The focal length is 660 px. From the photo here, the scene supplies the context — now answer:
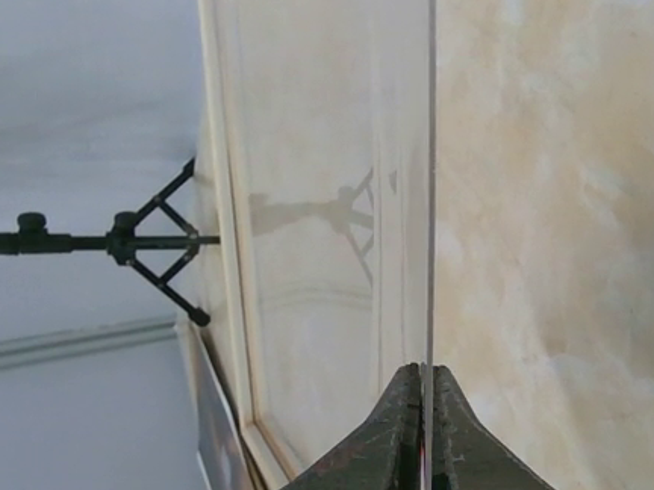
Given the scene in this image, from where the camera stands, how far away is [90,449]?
976 millimetres

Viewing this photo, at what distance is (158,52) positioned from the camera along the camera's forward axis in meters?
0.57

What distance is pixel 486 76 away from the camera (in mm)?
190

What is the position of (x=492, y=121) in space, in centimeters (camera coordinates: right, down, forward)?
(4.9, -3.6, 18.9)

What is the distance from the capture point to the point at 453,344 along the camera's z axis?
22.7 centimetres

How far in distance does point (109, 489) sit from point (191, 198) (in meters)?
0.49

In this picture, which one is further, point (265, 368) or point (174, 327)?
point (174, 327)

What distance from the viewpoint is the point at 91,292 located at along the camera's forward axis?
3.050 ft

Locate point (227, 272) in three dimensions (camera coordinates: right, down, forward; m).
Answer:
(-0.076, 0.023, 0.542)

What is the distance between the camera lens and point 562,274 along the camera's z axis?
167 mm

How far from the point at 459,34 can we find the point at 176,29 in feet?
1.29

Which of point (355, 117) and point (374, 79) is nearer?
point (374, 79)

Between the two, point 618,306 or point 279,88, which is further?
point 279,88

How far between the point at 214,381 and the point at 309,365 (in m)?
0.34

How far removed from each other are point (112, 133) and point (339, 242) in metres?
0.39

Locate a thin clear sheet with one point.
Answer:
(429, 150)

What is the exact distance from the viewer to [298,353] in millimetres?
419

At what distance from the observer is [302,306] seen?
0.40m
